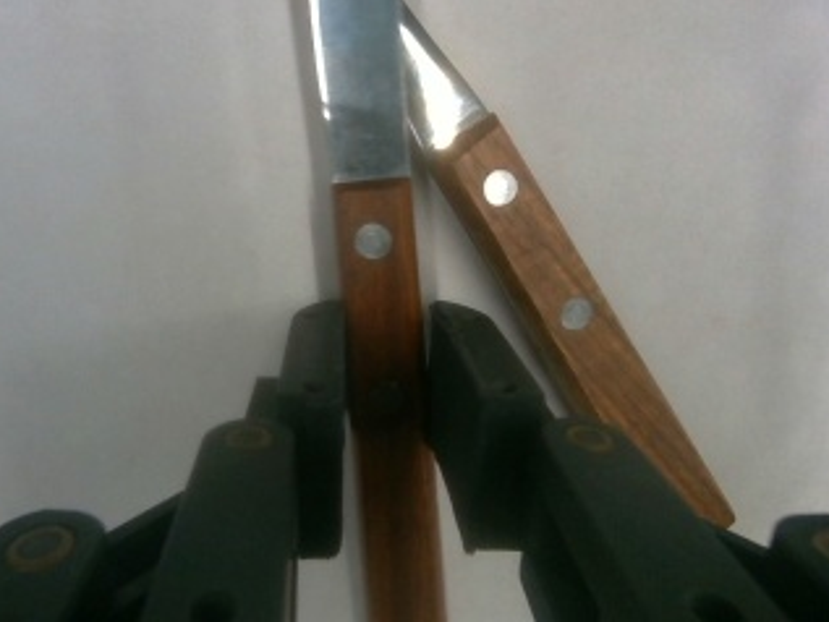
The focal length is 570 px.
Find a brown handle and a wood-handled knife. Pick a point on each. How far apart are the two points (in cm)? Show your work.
Brown handle: at (571, 322), depth: about 10.1 cm
Wood-handled knife: at (372, 210), depth: about 8.1 cm
Offset in the image plane: about 4.0 cm
Depth offset = 10.1 - 8.1 = 2.0 cm
Distance = sqrt(offset in the image plane^2 + depth offset^2) = sqrt(4.0^2 + 2.0^2) = 4.5 cm
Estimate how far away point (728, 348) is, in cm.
11.9
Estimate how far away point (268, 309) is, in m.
0.107
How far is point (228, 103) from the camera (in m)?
0.099
